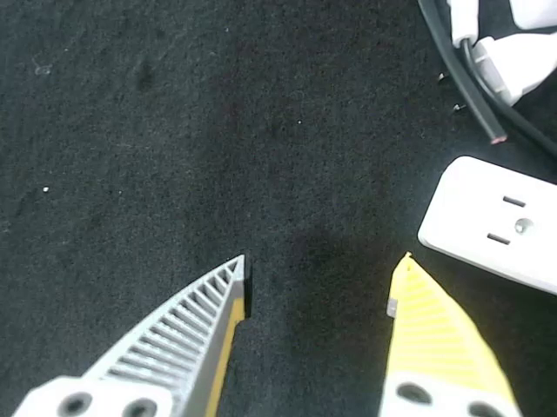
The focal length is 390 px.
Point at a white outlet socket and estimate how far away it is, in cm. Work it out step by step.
Pixel: (496, 226)
Edge pixels: (485, 270), (519, 173)
Apparent span = √((519 - 485)² + (270 - 173)²) = 103 px
Actual span ≈ 3.0 cm
Distance from the camera = focal length · actual span / apparent span = 390 · 3.0 / 103 = 11.4 cm
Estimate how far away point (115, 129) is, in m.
0.16
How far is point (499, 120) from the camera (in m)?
0.13
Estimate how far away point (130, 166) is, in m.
0.15
